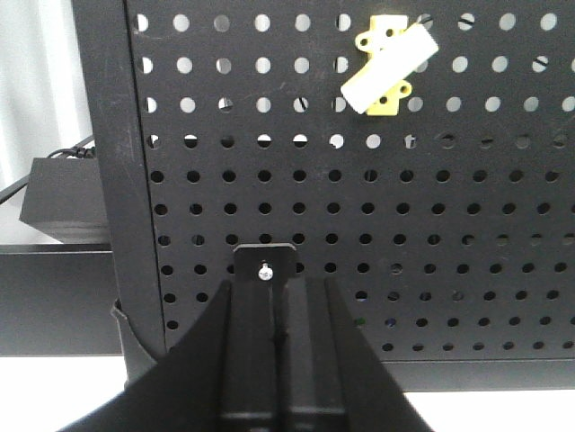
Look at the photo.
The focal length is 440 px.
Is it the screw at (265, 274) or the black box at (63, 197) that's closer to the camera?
The screw, it seems.

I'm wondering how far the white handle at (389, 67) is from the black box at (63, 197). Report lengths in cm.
It's about 19cm.

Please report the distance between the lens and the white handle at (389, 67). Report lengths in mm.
164mm.

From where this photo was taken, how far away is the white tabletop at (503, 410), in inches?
Approximately 9in.

